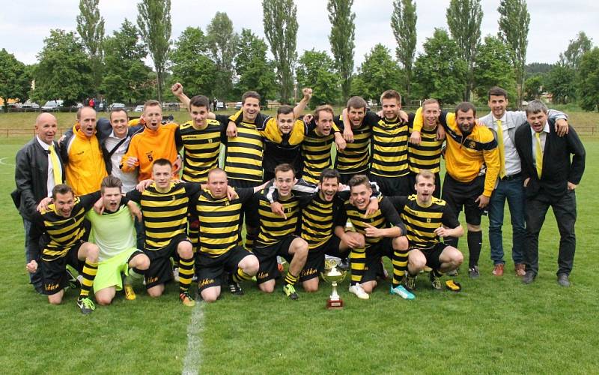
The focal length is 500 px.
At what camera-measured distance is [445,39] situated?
148 feet

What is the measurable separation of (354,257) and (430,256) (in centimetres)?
79

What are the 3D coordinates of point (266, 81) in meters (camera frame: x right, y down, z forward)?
(-3.15, -10.00, 47.38)

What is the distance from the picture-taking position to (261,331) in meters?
4.08

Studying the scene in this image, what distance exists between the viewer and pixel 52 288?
191 inches

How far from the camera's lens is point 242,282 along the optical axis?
5.43 meters

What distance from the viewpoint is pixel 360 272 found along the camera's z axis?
16.8 ft

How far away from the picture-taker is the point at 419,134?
5.29 m

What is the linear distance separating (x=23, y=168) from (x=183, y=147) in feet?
5.40

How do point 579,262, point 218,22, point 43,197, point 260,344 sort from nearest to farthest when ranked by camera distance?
point 260,344 < point 43,197 < point 579,262 < point 218,22

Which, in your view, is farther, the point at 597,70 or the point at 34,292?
the point at 597,70

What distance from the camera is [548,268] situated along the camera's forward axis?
5883 millimetres

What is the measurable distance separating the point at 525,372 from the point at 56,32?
55.6m

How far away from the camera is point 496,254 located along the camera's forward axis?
565cm

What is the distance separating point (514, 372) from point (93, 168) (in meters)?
4.33

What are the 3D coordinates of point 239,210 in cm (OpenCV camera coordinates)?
(-62, 23, 516)

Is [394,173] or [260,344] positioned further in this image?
[394,173]

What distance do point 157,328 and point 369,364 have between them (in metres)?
1.81

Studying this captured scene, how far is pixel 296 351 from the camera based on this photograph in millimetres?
3697

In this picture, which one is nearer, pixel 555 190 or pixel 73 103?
pixel 555 190

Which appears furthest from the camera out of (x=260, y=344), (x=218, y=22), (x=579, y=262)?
(x=218, y=22)

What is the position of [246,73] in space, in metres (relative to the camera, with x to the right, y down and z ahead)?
(-5.08, -10.91, 48.28)

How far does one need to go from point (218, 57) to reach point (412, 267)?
55793 mm
